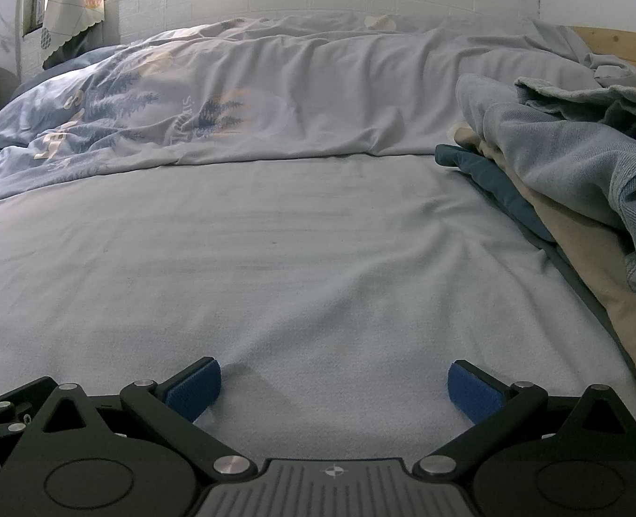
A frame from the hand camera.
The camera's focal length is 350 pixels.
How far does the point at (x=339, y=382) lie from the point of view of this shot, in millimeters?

142

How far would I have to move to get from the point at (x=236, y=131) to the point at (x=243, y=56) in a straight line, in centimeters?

22.1

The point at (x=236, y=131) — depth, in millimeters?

551

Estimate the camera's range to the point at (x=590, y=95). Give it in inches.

5.6

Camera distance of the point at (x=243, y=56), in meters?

0.630

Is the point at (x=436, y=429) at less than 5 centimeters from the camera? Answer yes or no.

No.

